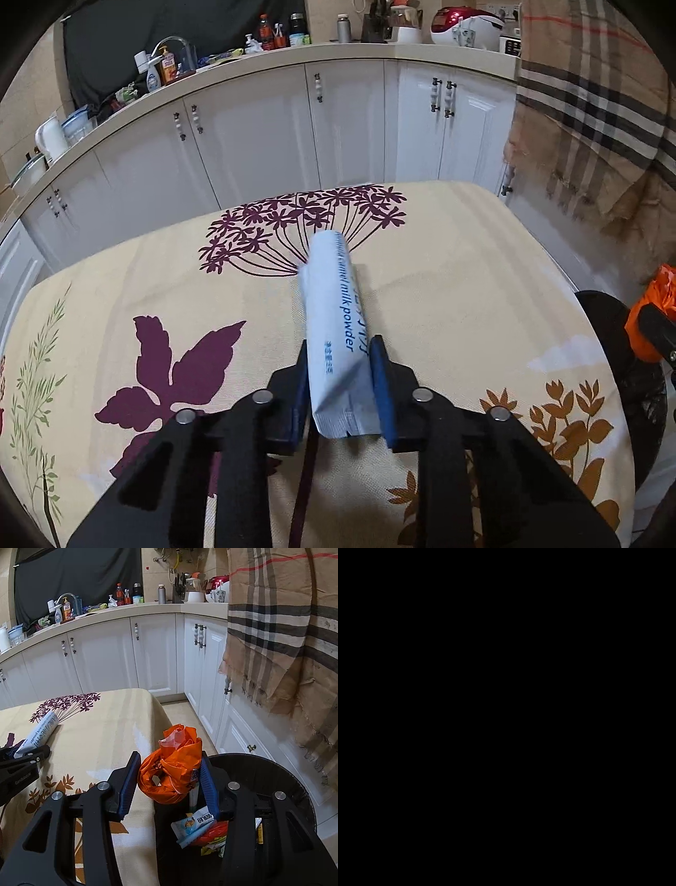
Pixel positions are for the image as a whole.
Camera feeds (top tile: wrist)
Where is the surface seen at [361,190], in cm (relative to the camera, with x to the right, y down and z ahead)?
(1.7, -8.2, 21.7)

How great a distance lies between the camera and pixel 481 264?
0.508ft

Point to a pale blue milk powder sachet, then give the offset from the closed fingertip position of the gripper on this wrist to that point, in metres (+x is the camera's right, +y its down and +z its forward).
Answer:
(339, 312), offset (-0.001, -0.022, -0.022)

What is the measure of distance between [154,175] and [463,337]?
1109mm

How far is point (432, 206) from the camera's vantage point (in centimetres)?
19.7

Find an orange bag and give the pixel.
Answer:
(640, 339)

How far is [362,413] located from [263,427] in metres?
0.04

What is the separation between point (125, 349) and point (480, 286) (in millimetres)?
243

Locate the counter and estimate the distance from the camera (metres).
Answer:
(465,295), 0.141 metres

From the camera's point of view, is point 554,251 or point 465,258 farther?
point 554,251

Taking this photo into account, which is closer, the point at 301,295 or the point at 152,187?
the point at 301,295

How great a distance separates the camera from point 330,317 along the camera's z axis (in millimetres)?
106

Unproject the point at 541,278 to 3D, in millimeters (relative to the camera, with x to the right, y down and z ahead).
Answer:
(140, -3, 143)

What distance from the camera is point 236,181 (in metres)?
0.92

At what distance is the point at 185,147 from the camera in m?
0.73

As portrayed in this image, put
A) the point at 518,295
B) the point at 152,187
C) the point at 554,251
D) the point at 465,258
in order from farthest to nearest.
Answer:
the point at 152,187 > the point at 554,251 > the point at 465,258 > the point at 518,295

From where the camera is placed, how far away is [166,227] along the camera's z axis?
0.22 meters

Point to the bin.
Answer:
(609, 312)

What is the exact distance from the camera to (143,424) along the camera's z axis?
10.0cm

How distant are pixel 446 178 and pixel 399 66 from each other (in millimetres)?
488

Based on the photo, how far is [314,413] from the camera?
3.25 inches
